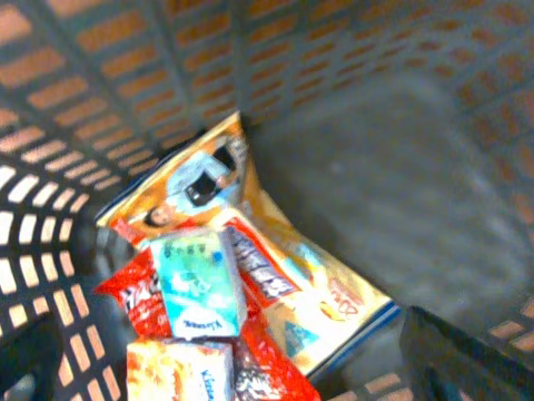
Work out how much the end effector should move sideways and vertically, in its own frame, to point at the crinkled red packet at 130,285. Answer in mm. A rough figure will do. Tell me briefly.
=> You'd move 84 mm to the left and 119 mm down.
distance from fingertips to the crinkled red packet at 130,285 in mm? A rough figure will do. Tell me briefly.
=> The crinkled red packet at 130,285 is 218 mm away.
